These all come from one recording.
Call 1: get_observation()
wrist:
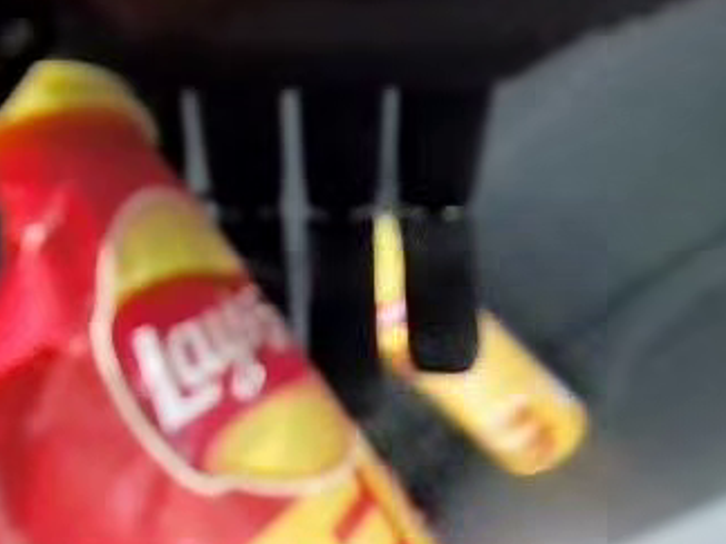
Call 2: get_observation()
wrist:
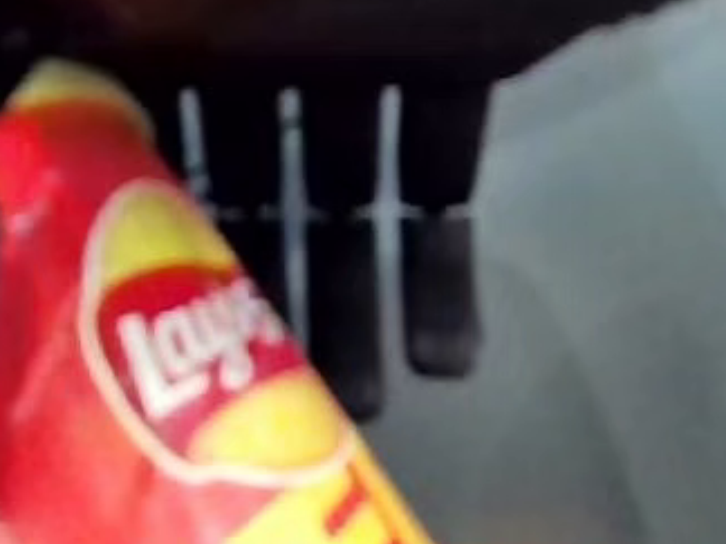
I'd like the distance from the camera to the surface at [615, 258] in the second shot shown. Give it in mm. 218 mm
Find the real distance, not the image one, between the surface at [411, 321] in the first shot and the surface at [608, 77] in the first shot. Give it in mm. 375 mm
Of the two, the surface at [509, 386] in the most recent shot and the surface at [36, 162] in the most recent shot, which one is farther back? The surface at [509, 386] in the most recent shot
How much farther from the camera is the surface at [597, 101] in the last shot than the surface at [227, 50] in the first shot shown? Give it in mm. 150 mm
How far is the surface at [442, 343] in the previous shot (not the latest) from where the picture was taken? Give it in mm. 123 mm
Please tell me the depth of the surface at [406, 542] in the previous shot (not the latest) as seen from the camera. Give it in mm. 88 mm
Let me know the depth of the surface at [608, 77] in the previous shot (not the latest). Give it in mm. 442 mm
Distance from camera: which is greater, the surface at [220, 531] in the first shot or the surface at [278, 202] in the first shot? The surface at [278, 202] in the first shot
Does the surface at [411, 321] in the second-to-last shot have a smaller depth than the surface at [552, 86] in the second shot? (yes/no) Yes
